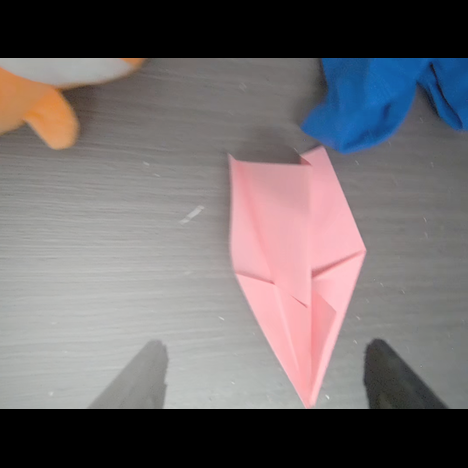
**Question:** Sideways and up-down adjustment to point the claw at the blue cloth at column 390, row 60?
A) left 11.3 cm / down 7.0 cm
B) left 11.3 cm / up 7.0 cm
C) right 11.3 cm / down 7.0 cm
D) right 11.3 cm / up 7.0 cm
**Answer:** D

